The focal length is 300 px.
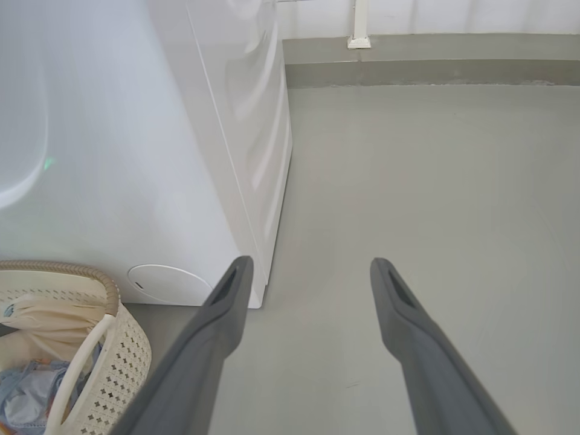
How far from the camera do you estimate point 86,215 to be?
284 mm

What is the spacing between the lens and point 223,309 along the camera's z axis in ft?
0.249

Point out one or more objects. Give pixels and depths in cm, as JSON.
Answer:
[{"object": "washing machine", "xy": [157, 151], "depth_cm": 21.7}, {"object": "low wall ledge", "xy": [459, 60], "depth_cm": 73.1}]

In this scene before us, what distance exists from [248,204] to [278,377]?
214 mm

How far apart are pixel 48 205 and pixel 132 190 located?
0.322 feet

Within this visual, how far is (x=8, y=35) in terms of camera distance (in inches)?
7.17

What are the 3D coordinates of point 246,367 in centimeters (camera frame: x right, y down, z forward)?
(-5.4, 18.9, 37.2)

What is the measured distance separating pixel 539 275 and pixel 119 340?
549mm

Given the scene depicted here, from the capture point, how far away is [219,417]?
33.6cm

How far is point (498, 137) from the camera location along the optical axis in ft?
2.022

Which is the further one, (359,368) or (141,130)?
(359,368)

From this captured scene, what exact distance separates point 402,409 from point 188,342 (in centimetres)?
34.7

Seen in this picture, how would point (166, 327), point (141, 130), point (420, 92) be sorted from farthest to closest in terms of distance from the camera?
point (420, 92)
point (166, 327)
point (141, 130)

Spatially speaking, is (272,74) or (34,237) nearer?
(34,237)

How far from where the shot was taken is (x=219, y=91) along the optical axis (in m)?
0.239

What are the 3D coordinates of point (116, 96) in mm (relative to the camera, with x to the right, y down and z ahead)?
(-110, -77, 189)

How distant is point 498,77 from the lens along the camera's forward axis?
2.444 ft

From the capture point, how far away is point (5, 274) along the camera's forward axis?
365mm
